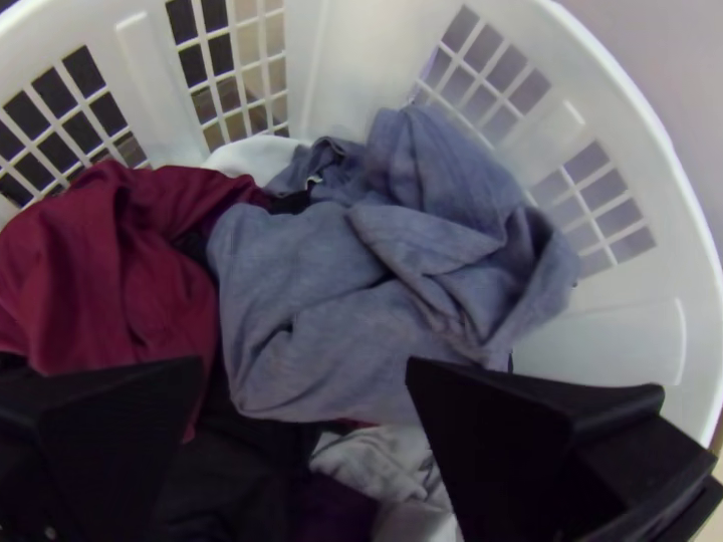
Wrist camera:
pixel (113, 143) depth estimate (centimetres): 18
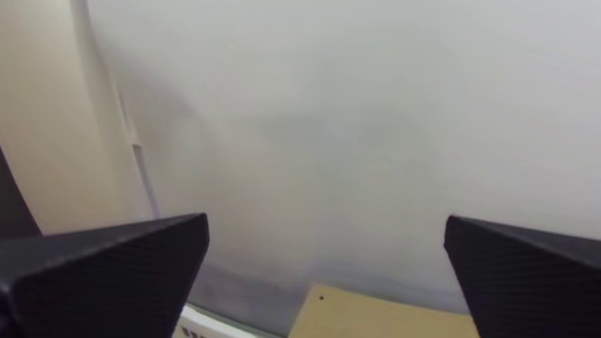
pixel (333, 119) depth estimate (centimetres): 56
